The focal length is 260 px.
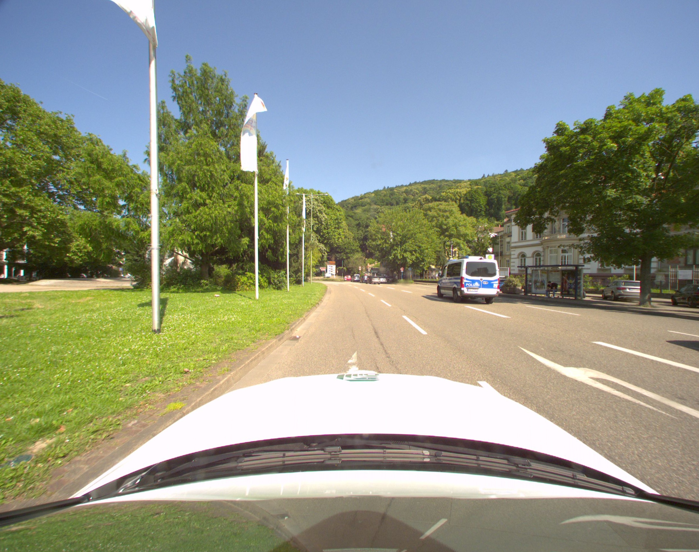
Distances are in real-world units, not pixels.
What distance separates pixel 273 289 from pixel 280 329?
14.9 m

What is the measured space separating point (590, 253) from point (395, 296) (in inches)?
460

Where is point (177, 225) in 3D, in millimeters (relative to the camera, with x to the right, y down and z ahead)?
(-9806, -2691, 14505)

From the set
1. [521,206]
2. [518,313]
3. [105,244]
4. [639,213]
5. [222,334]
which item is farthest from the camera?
[105,244]

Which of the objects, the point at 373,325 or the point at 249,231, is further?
the point at 249,231

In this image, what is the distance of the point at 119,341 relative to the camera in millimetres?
4816

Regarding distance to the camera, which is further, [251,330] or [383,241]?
[383,241]

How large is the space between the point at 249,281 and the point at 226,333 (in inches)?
536

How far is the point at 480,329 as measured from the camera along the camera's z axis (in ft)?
23.4

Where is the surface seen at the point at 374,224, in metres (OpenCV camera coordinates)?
(4.13, -10.03, 52.81)

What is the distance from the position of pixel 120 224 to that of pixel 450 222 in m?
58.8

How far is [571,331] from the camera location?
22.3ft

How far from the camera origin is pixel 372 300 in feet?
49.9

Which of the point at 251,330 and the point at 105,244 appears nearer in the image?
the point at 251,330

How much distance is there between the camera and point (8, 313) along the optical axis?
276 inches

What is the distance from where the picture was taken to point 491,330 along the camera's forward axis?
23.1 ft

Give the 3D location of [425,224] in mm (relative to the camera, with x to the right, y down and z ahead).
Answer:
(14432, -9897, 53033)

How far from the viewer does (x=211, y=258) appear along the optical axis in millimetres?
19765

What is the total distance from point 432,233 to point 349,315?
45899 millimetres

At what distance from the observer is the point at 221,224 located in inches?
581

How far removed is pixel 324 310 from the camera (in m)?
11.2

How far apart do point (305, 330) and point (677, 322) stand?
39.4ft

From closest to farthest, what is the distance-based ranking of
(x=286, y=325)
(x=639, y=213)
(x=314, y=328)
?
(x=286, y=325) → (x=314, y=328) → (x=639, y=213)
